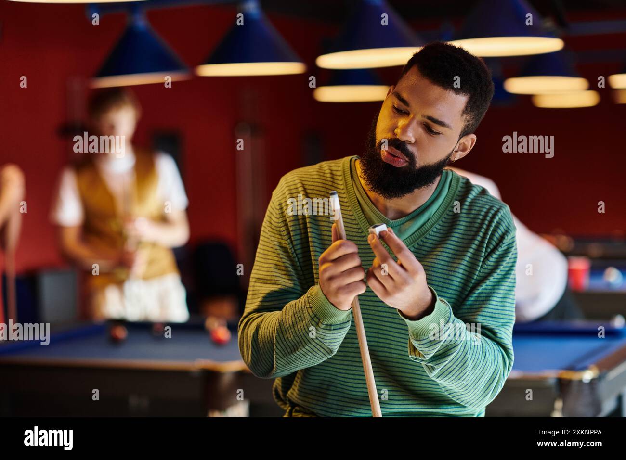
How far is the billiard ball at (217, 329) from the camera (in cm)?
333.0
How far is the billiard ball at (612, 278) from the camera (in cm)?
555.9
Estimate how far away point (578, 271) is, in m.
5.273
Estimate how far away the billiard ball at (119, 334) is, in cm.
340.0
